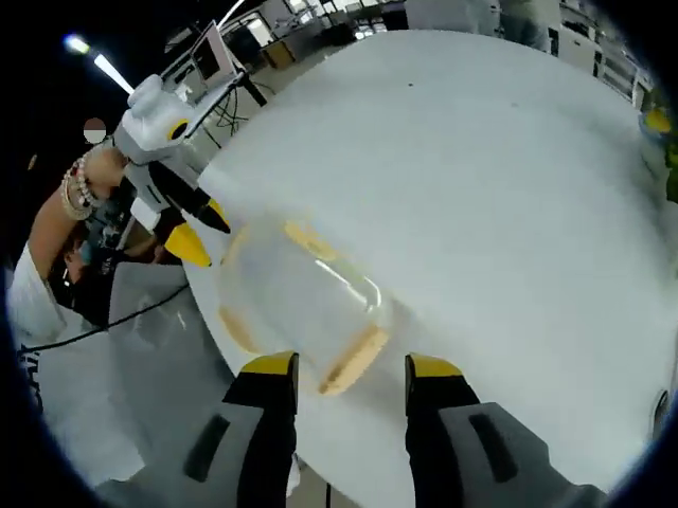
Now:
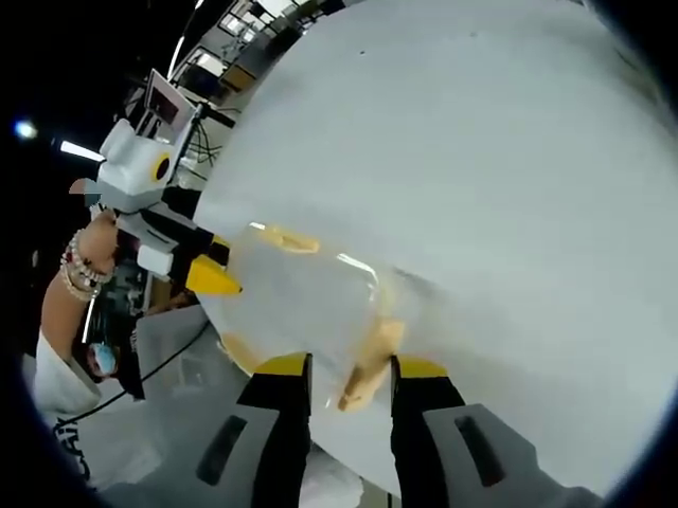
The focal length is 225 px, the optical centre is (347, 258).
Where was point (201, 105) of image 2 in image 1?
[243, 73]
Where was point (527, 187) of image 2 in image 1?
[513, 254]
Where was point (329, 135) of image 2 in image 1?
[358, 151]
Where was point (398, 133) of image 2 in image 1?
[421, 173]
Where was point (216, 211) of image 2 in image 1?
[222, 180]
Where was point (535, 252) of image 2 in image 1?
[503, 307]
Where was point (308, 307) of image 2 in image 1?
[297, 300]
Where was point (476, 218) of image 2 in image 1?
[464, 267]
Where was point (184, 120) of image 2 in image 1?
[221, 81]
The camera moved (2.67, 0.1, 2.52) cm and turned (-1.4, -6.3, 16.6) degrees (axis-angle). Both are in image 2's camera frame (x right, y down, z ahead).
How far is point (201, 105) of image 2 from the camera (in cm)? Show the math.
Match in image 1: (243, 73)
Lens distortion: too large to triangulate
Depth ~ 47.6 cm
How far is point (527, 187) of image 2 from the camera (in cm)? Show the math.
Match in image 1: (513, 254)
Lens distortion: too large to triangulate
Depth ~ 13.2 cm
